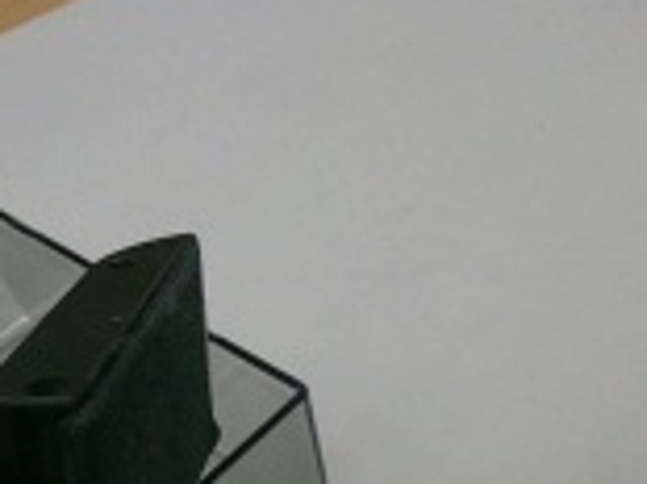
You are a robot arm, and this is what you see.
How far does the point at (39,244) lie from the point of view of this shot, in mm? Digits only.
216
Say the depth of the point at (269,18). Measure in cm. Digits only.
39.9
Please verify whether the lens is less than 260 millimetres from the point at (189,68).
No
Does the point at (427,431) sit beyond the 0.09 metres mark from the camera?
Yes
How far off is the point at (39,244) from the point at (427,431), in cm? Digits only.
10.0
